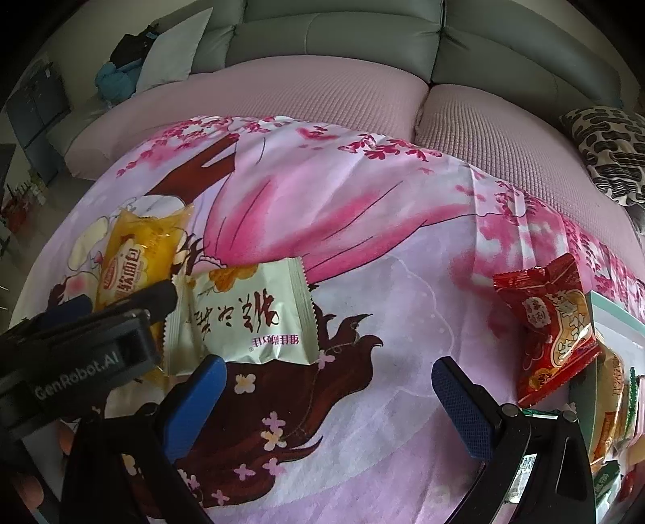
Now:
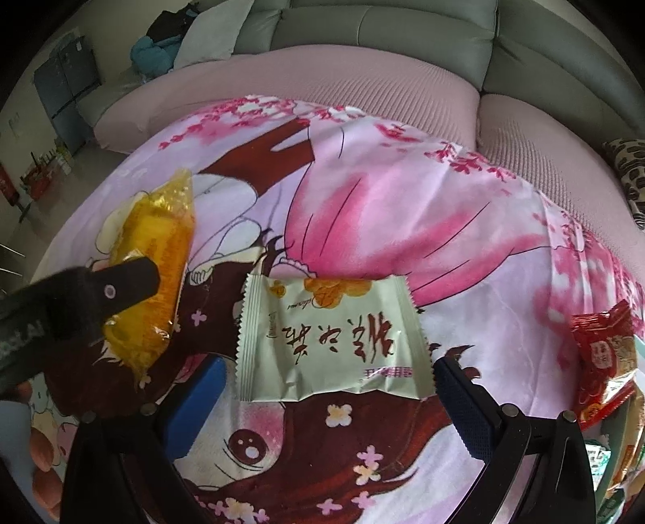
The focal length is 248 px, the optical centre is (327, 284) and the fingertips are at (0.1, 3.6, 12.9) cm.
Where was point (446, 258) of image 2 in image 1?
[348, 237]
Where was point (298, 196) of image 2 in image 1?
[216, 203]
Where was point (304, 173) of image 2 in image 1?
[224, 182]
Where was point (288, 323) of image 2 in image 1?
[197, 308]
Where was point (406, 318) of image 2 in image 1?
[296, 293]
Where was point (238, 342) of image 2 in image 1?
[165, 328]
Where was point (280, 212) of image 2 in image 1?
[201, 218]
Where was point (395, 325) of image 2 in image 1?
[278, 299]
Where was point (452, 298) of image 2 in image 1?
[351, 272]
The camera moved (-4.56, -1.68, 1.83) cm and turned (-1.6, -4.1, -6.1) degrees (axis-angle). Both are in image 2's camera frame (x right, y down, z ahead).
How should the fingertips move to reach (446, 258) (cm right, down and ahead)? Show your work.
Match in image 1: (348, 237)
Lens distortion: too large to triangulate
Estimated depth ≈ 13.8 cm
Right of the camera ≈ 7.3 cm
Down from the camera ≈ -1.6 cm
From the fingertips = (right, down, depth) - fingertips = (7.3, -1.6, 13.8) - (0.1, 3.6, 12.9) = (7.2, -5.2, 0.9) cm
Would the fingertips close on that exact spot? no
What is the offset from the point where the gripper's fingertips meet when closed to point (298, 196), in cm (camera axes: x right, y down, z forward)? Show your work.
Match in image 1: (216, 203)
Lens distortion: too large to triangulate
Estimated depth ≈ 15.2 cm
Right of the camera ≈ -1.9 cm
Down from the camera ≈ -5.7 cm
From the fingertips = (right, down, depth) - fingertips = (-1.9, -5.7, 15.2) - (0.1, 3.6, 12.9) = (-2.0, -9.3, 2.3) cm
Would the fingertips close on that exact spot? no
